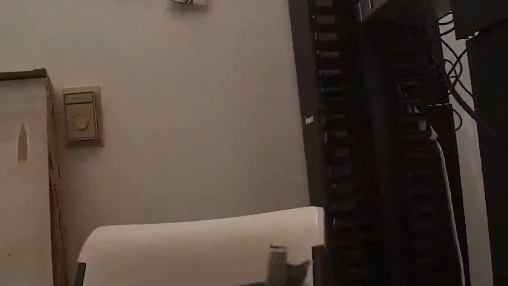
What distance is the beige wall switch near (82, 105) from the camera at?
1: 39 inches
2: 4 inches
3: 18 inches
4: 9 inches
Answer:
1
